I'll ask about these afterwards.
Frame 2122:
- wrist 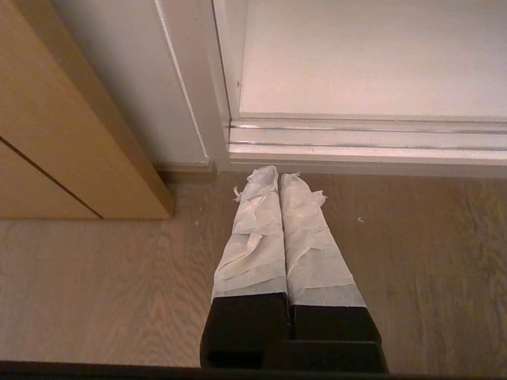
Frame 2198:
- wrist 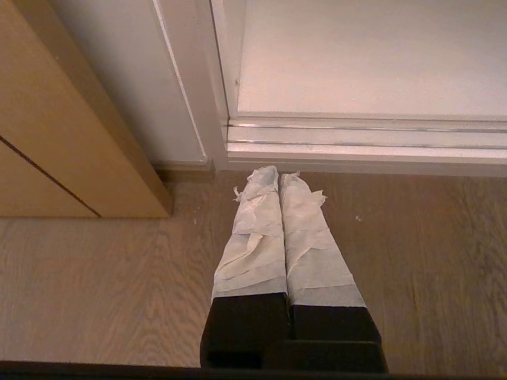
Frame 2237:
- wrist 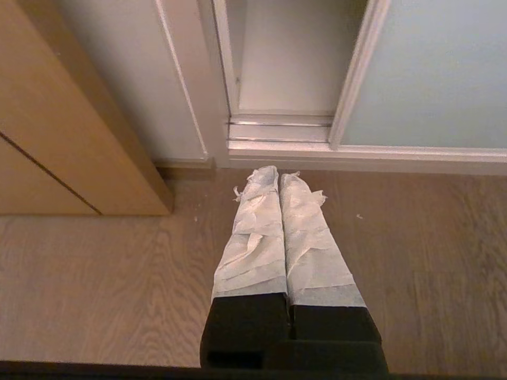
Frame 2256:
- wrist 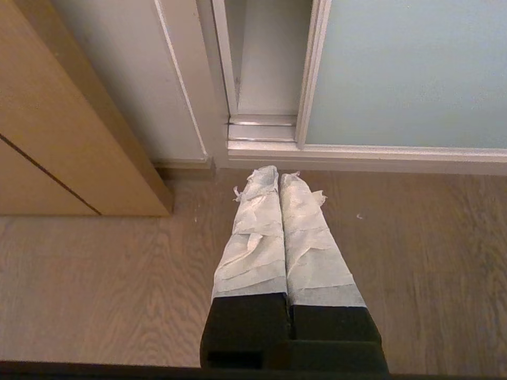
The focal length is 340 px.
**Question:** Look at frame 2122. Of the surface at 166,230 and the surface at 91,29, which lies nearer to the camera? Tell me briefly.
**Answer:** The surface at 91,29 is nearer the lens.

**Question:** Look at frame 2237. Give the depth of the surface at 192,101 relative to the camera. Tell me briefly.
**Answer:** The camera is 0.580 metres from the surface at 192,101.

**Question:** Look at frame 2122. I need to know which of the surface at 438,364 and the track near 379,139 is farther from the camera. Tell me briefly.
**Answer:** The track near 379,139 is the more distant one.

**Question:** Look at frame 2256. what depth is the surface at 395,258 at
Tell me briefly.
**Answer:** 0.711 metres from the camera.

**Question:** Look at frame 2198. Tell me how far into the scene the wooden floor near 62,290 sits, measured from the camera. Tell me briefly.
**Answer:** The wooden floor near 62,290 sits about 0.705 metres away.

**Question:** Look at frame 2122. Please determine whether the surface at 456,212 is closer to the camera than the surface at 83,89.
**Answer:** No.

